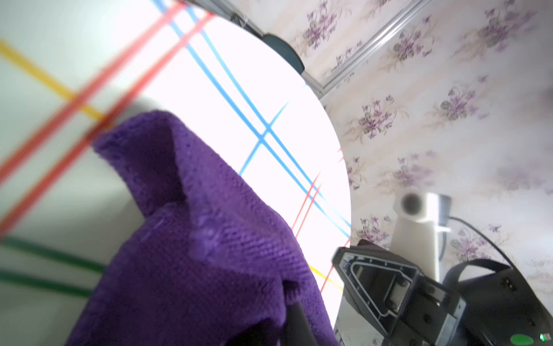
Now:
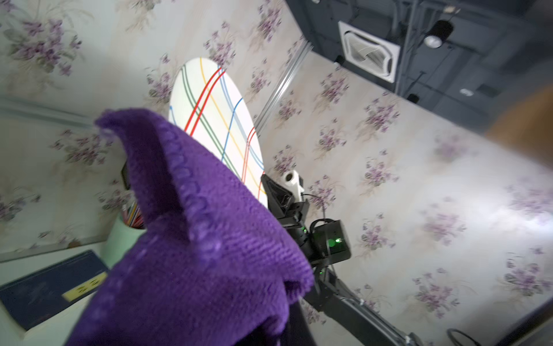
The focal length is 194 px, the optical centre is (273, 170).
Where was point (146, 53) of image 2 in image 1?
out of view
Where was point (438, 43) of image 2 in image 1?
out of view
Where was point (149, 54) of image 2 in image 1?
out of view
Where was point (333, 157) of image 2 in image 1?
[455, 131]
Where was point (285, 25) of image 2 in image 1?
out of view
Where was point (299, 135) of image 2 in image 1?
[412, 87]
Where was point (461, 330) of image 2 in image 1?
out of view
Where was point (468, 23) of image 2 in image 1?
out of view
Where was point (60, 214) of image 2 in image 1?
hidden
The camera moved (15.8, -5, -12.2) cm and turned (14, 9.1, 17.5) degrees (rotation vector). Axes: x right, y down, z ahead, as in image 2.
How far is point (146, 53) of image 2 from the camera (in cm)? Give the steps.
In image 1: out of view, so can't triangulate
Estimated depth ≈ 47.6 cm
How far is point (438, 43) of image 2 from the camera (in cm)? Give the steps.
In image 1: out of view, so can't triangulate
Estimated depth ≈ 195.7 cm
